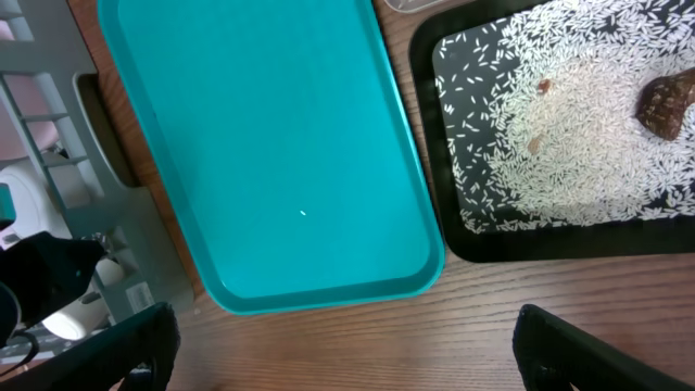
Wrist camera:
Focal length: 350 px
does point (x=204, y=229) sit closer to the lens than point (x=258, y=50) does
No.
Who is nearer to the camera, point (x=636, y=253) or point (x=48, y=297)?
Point (x=636, y=253).
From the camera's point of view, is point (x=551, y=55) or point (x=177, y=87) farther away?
Point (x=177, y=87).
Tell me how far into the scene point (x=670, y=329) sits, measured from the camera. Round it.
27 cm.
